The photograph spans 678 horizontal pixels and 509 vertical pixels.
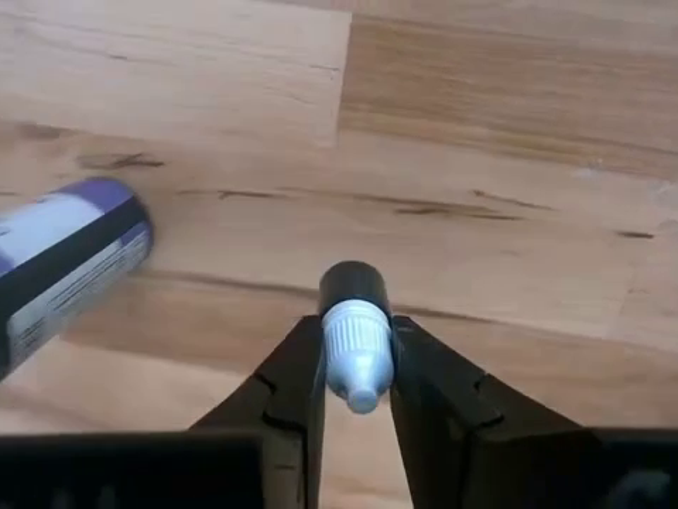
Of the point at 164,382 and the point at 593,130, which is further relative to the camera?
the point at 164,382

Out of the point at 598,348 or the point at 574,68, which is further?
the point at 598,348

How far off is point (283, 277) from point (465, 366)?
0.302ft

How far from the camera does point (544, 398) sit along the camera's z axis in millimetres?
168

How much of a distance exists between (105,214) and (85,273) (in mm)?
23

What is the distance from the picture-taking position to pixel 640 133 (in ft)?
0.425

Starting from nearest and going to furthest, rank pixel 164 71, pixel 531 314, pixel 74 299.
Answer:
1. pixel 74 299
2. pixel 164 71
3. pixel 531 314

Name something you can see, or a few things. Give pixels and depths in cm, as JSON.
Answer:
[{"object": "taller purple-capped bottle", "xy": [13, 299], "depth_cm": 9.6}, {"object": "white cap", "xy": [353, 340], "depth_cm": 9.9}]

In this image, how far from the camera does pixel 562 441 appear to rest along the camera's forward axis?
42 mm

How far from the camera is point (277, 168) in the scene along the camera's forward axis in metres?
0.143

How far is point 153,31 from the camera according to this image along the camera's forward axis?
0.129 meters

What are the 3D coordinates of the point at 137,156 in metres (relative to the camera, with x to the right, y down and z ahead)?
(-0.066, -0.032, 0.147)

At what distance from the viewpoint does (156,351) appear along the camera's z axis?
178 mm

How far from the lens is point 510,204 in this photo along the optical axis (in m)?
0.141

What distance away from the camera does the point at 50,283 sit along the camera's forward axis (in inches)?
4.16

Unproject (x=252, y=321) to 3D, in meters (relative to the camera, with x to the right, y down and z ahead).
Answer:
(-0.032, 0.025, 0.168)

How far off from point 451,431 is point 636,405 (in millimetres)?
136

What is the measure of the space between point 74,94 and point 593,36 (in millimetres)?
152
